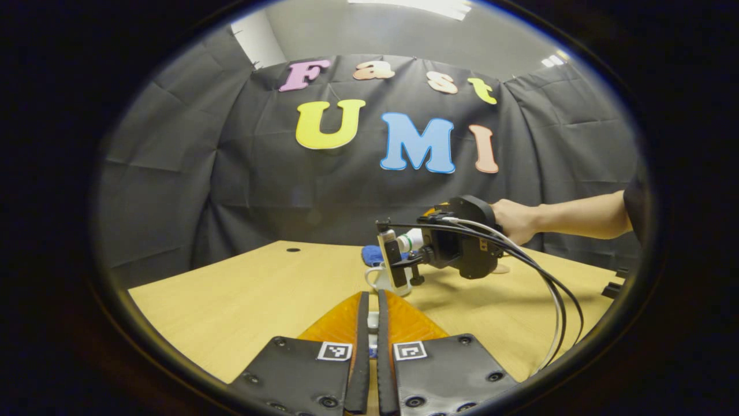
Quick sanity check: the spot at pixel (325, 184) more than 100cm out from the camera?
No.
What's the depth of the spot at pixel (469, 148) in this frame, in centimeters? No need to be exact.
About 82cm from the camera.
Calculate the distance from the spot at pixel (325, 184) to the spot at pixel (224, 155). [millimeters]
They're about 612mm apart.
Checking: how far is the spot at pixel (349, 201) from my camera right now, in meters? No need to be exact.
Around 0.82m.
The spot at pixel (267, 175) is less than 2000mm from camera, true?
Yes.
